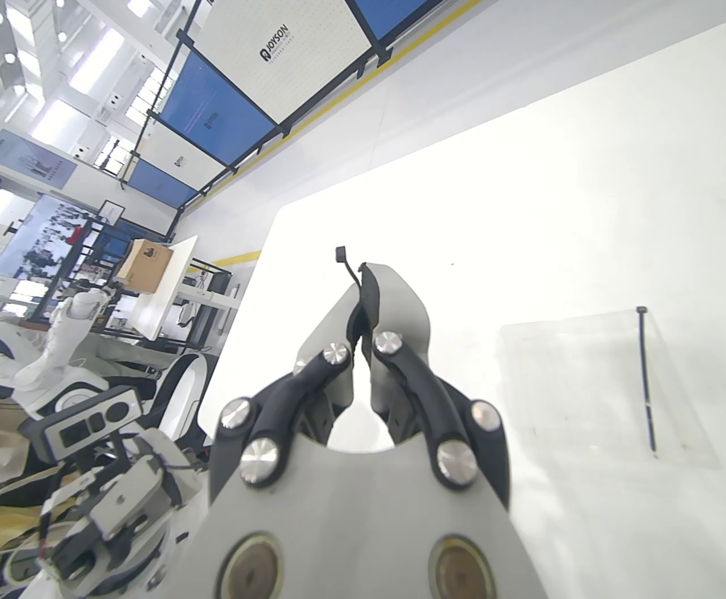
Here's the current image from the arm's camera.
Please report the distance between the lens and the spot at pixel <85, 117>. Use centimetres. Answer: approx. 354.5 cm
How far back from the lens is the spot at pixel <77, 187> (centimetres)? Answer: approx. 353.4 cm
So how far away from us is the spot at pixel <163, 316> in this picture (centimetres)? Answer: approx. 119.3 cm
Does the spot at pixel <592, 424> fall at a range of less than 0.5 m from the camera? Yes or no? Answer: yes
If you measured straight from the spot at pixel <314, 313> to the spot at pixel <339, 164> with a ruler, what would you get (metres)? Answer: approx. 1.639 m
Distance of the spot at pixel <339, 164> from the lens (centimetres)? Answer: approx. 181.1 cm
